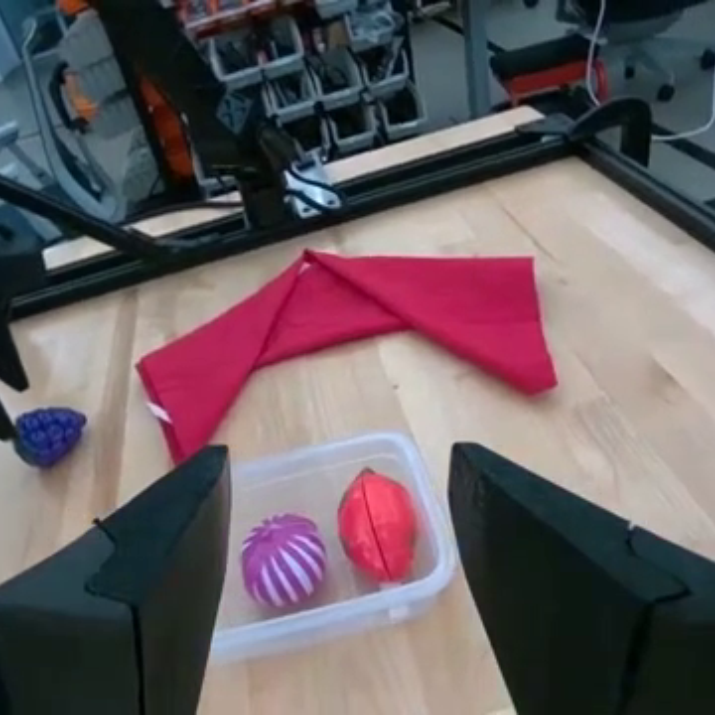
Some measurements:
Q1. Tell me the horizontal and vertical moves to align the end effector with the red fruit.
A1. To line the gripper up with the red fruit, it should move 47 mm to the right and 162 mm down.

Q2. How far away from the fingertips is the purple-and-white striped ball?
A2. Measured from the fingertips, the purple-and-white striped ball is 279 mm away.

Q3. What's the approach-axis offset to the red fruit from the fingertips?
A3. In the gripper's forward direction, the gap from the tips to the red fruit measures 213 mm.

